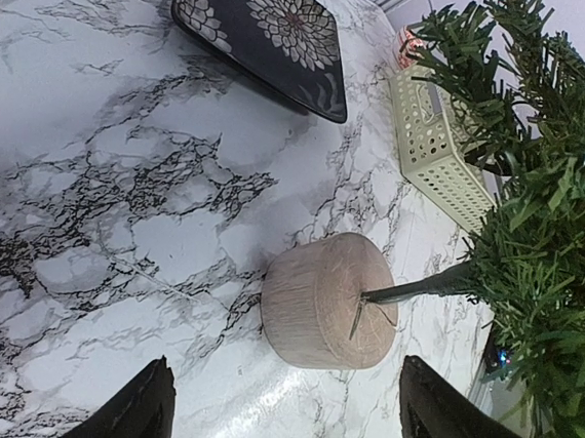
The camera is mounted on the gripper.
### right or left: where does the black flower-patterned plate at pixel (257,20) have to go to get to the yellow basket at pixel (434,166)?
right

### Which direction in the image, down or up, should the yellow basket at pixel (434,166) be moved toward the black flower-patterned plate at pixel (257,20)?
up

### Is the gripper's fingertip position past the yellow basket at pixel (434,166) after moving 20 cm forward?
No.

